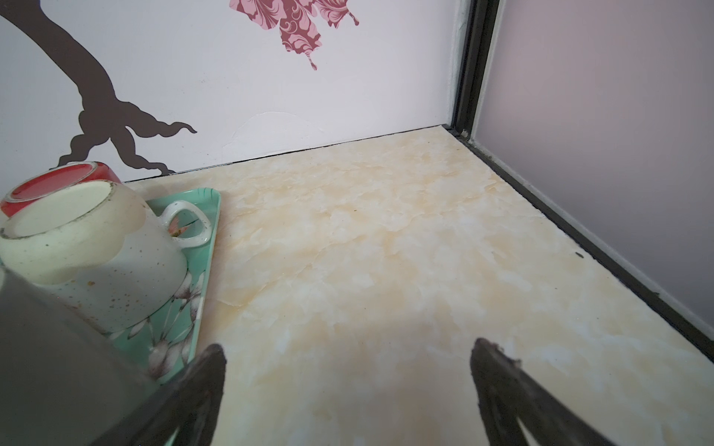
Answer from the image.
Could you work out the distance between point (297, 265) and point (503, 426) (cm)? Around 19.3 centimeters, point to point.
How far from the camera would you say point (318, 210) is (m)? Maybe 0.305 meters.
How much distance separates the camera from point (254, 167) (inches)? 15.9 inches or so.
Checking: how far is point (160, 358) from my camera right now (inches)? Around 7.6 inches.
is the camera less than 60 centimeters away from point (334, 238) yes
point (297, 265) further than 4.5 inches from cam yes
